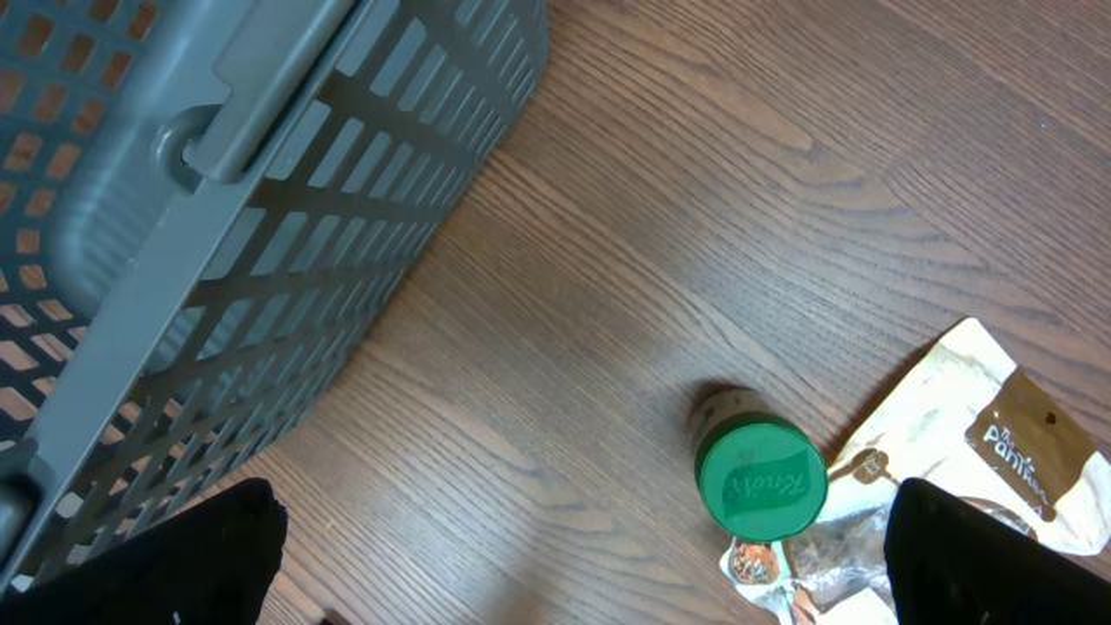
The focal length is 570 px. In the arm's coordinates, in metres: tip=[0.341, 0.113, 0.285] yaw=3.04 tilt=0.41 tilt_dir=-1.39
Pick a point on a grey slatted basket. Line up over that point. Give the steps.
Grey slatted basket: pixel (210, 249)
Where the gripper would land: (606, 336)
Offset right in the image ≈ -0.094 m
Offset up in the image ≈ 0.047 m
Image right, in the arm's axes = (cos(yaw), sin(yaw)) = (cos(3.04), sin(3.04)) = (-0.995, 0.101)
Image up, in the arm's axes = (-sin(yaw), cos(yaw)) = (-0.101, -0.995)
Move = offset right · image right + offset up · image up = -0.094 · (-0.995, 0.101) + 0.047 · (-0.101, -0.995) = (0.089, -0.056) m
Target = tip + move = (0.341, 0.113) + (0.089, -0.056) = (0.430, 0.057) m
Length of the move = √(0.089² + (-0.056)²) = 0.105 m
Lined up already (within 0.02 m)? 0.105 ≥ 0.02, so no
